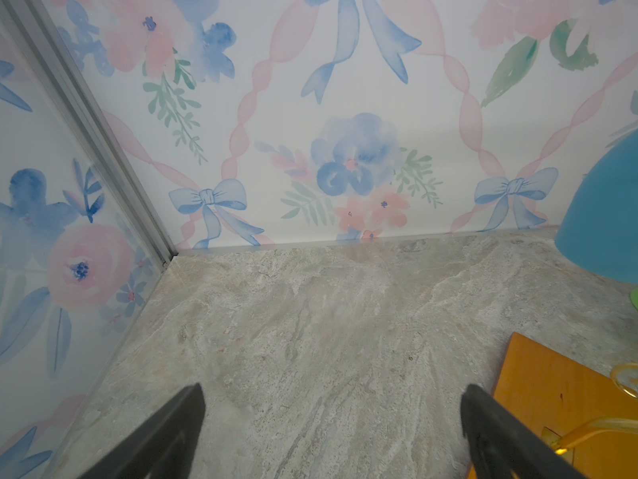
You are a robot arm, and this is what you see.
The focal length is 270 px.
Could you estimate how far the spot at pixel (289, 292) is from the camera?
44.6cm
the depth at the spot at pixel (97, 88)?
40.9cm
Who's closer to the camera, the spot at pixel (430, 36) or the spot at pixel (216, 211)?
the spot at pixel (430, 36)
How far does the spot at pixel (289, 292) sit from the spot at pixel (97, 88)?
39.6cm
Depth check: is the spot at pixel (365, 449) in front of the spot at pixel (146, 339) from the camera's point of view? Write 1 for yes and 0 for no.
1
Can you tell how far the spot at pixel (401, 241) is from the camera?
51.1cm
